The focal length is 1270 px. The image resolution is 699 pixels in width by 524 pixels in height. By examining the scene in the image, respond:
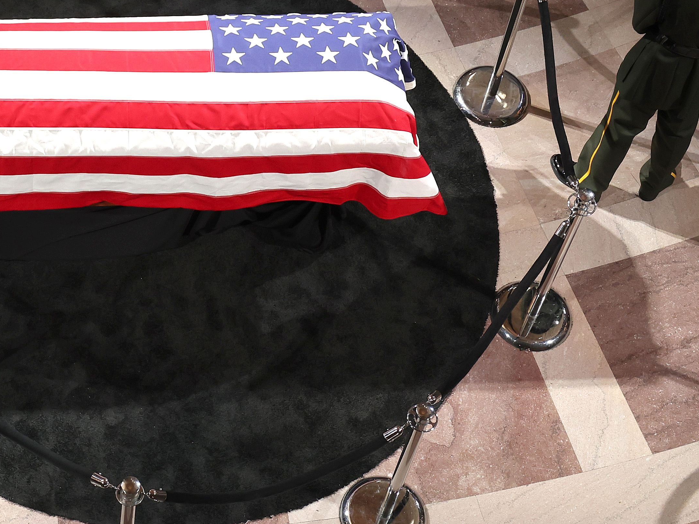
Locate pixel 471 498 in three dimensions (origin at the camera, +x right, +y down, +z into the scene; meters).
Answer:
(0.44, 0.87, 4.85)

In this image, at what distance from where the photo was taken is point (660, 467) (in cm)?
501

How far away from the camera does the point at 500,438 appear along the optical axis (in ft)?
16.4

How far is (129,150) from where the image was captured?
14.7 feet

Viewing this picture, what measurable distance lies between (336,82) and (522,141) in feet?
4.44

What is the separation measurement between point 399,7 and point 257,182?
1805 millimetres

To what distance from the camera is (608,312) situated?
17.7 feet

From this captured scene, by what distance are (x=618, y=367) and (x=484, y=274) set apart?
24.7 inches

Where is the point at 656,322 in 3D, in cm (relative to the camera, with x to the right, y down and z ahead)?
(121, 24, 537)

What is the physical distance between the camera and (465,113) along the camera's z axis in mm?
5817

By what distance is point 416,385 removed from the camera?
16.4ft

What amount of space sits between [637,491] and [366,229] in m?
1.44

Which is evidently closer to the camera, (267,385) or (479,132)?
(267,385)

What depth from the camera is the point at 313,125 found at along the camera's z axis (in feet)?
15.2

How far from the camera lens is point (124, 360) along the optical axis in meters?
4.86

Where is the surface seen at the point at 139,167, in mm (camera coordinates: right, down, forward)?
(-753, -341, 4523)

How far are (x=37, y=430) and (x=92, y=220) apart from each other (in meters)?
0.85

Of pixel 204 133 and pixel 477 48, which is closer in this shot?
pixel 204 133

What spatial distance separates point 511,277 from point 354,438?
1022 mm

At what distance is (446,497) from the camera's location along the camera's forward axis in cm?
484

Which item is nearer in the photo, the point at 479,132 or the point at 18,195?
the point at 18,195
